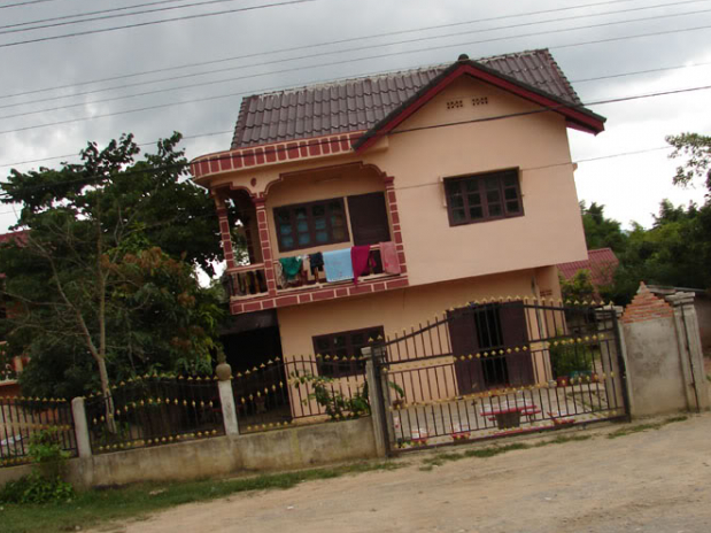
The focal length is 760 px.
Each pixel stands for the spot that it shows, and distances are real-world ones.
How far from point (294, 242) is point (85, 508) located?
26.8 feet

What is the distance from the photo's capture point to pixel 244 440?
1139 cm

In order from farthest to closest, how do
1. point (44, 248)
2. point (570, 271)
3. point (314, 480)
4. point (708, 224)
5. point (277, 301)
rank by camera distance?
point (570, 271), point (708, 224), point (277, 301), point (44, 248), point (314, 480)

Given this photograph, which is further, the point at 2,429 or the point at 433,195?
the point at 433,195

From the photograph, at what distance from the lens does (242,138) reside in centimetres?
1798

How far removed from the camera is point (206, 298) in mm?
16291

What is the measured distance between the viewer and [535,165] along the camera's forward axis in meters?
16.8

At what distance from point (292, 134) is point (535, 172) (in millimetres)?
5686

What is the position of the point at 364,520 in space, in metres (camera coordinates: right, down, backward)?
(0.10, 2.75, -8.22)

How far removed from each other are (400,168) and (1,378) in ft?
31.1

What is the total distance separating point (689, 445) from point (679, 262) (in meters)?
18.2

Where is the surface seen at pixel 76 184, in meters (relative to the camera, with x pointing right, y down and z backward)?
(-6.43, -1.90, -17.57)

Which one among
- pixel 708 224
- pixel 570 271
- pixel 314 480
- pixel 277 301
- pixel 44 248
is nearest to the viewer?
pixel 314 480

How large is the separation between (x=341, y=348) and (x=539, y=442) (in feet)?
23.1

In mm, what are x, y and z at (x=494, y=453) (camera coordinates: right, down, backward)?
(1979, 2655, -10763)

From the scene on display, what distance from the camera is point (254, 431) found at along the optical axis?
452 inches

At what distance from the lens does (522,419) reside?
1326 centimetres

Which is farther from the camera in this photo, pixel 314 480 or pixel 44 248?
pixel 44 248

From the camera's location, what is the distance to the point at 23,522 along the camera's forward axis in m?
10.1

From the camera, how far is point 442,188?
1674cm

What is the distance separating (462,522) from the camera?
7644 mm

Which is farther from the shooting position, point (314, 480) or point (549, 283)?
point (549, 283)

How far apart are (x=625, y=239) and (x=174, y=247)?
37099 mm
